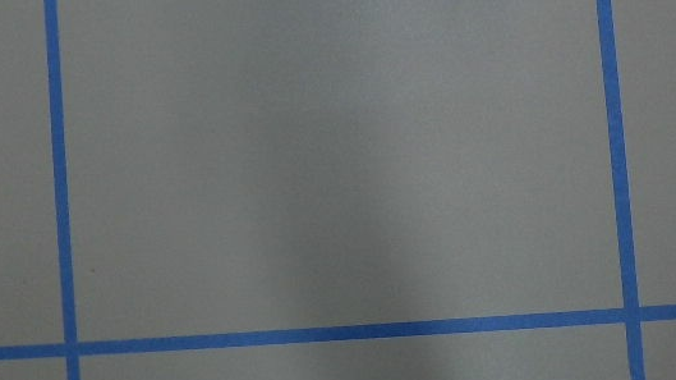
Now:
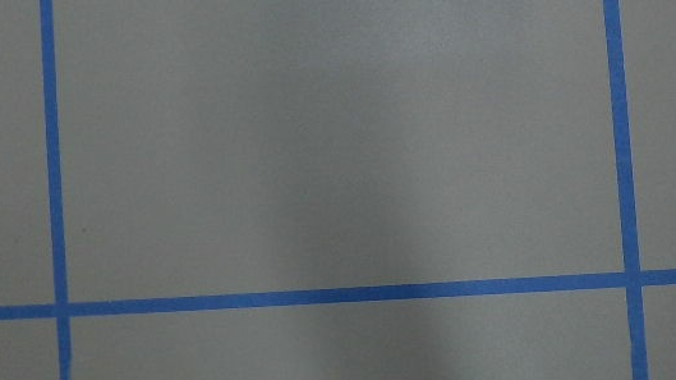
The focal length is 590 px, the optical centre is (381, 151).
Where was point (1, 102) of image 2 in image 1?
[9, 145]
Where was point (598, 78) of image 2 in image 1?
[596, 120]
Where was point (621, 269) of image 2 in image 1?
[620, 305]
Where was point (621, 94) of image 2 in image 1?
[618, 135]
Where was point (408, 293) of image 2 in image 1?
[413, 330]
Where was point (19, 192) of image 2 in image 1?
[28, 233]
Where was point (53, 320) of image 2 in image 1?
[62, 360]
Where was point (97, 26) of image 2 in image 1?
[105, 69]
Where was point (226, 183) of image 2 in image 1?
[234, 223]
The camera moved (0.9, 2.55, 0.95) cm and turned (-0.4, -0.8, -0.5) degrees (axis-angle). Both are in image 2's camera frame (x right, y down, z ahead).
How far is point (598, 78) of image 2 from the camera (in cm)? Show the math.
In image 1: (596, 120)
Lens distortion: small
Corrected for the turn = (596, 120) rotated by (0.4, 0.8, 0.5) degrees = (606, 118)
Shift in y = 118 − 78 = 40 px
Pixels from centre = 118 − 151 = -33 px
Depth = (focal length × move down − pixels from centre × move ahead) ÷ shift = (590 × 2.55 − (-33) × 0.95) ÷ 40 = (1504.5 − (-31.35)) ÷ 40 = 1535.85 ÷ 40 = 38.4 cm
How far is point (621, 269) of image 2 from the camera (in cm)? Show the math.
In image 1: (620, 305)
Lens distortion: small
Corrected for the turn = (620, 305) rotated by (0.4, 0.8, 0.5) degrees = (628, 304)
Shift in y = 304 − 269 = 35 px
Pixels from centre = 304 − 151 = 153 px
Depth = (focal length × move down − pixels from centre × move ahead) ÷ shift = (590 × 2.55 − 153 × 0.95) ÷ 35 = (1504.5 − 145.35) ÷ 35 = 1359.15 ÷ 35 = 38.8 cm
